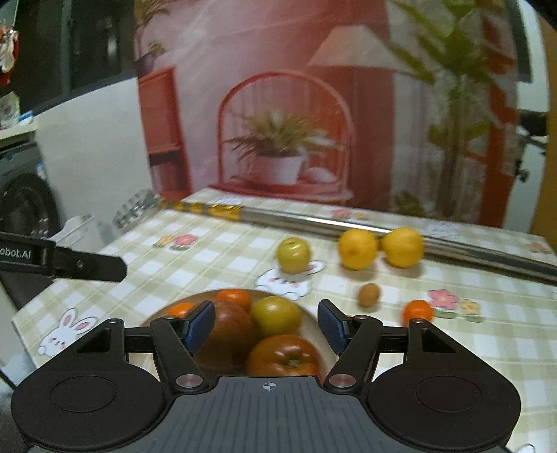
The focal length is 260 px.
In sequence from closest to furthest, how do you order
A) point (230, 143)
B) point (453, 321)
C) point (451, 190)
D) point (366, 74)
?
point (453, 321) → point (366, 74) → point (451, 190) → point (230, 143)

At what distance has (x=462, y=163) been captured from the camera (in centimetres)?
53.6

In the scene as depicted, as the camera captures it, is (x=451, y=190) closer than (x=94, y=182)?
Yes

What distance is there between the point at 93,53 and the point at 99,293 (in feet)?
5.713

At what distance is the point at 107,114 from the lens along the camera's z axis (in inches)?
42.63

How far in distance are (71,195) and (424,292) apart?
5.461ft

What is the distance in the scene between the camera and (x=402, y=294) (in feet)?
0.946

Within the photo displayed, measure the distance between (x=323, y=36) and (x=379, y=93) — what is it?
21.3cm

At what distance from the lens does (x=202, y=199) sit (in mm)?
639

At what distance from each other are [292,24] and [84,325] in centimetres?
80.4

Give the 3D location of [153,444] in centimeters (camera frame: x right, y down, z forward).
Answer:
(-2.1, 3.6, 3.3)

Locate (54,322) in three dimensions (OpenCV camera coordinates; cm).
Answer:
(-30.4, 11.1, 26.5)

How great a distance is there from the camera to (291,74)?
0.599 metres

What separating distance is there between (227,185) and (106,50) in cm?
140.7

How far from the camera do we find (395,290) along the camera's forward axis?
298 millimetres

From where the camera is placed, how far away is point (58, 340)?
23.8 cm

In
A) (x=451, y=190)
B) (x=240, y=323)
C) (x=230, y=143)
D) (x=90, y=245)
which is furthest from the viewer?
(x=90, y=245)

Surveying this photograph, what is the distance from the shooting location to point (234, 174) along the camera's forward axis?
2.701ft

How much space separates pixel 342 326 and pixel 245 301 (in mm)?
161

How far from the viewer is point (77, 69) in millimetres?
1024

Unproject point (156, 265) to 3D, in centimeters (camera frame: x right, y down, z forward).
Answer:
(-17.5, 3.4, 38.2)

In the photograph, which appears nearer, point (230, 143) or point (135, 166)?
point (230, 143)

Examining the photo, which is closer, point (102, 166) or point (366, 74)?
point (366, 74)
